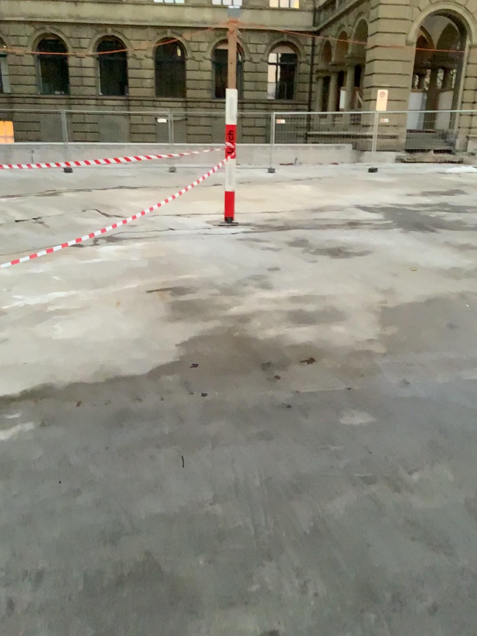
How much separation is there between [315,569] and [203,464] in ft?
2.49

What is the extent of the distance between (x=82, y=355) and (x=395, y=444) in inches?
84.2

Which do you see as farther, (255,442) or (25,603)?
(255,442)

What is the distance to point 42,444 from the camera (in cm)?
259

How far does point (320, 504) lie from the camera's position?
2.16m

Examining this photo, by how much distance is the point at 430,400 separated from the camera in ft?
9.70

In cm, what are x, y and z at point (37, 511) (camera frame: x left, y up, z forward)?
(81, -82, 214)

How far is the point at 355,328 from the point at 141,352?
64.3 inches

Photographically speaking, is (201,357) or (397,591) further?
(201,357)

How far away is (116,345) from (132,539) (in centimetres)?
194

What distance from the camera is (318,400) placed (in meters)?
2.99

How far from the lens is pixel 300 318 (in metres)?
4.26

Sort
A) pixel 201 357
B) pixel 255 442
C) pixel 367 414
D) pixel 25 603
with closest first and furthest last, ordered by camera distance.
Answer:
pixel 25 603 < pixel 255 442 < pixel 367 414 < pixel 201 357

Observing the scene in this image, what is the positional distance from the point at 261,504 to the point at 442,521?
711 mm

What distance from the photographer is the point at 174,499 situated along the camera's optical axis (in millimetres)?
2209

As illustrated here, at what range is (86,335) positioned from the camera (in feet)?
12.9

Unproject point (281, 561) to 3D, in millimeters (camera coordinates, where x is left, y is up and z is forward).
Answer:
(-153, -889, 1871)

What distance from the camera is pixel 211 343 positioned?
3787 millimetres

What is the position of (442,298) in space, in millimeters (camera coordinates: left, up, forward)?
(-1823, 115, 4695)

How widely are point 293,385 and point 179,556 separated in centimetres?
146

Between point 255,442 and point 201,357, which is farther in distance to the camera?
point 201,357

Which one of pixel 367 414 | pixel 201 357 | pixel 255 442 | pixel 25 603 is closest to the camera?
pixel 25 603

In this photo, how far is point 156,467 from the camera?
2.42 metres
